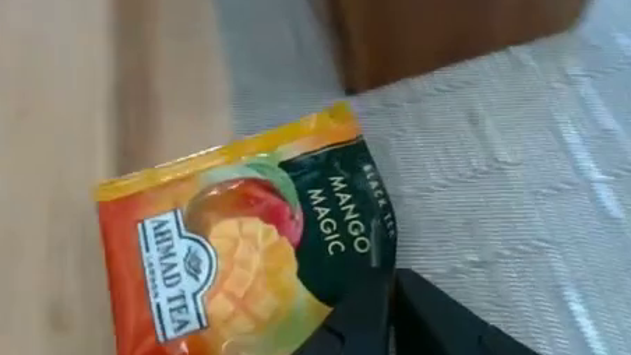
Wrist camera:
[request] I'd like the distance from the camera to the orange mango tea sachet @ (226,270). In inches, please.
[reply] Around 4.3 in
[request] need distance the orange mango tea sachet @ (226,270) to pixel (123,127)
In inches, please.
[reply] Around 3.0 in
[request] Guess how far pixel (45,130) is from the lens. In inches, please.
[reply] Around 6.6 in
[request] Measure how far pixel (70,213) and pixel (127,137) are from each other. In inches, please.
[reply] Around 1.2 in
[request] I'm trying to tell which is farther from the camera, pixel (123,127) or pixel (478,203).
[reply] Pixel (123,127)
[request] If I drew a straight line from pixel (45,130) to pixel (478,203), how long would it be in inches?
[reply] Around 5.8 in
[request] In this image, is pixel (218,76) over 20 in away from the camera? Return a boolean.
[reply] False
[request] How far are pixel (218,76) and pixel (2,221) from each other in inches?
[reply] Around 3.2 in
